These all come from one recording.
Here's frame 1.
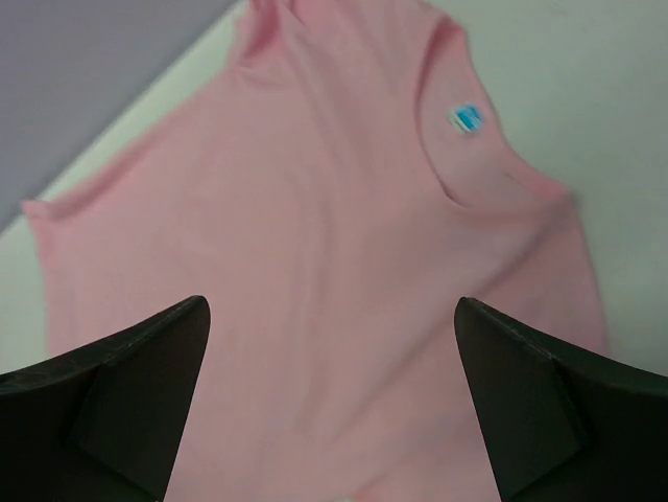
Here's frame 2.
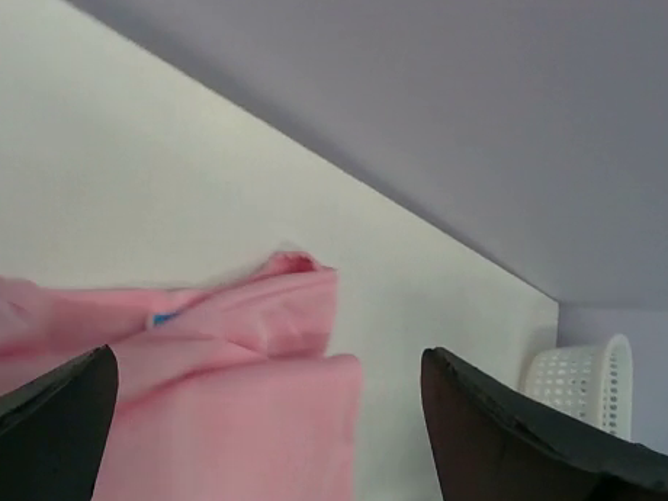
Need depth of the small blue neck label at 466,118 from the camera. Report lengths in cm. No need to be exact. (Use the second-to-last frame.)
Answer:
32cm
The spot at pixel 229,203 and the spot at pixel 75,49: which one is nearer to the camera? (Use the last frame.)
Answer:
the spot at pixel 75,49
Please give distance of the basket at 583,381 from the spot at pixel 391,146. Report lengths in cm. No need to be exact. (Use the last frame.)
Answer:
42cm
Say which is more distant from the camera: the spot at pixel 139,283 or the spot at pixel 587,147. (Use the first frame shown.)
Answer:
the spot at pixel 139,283
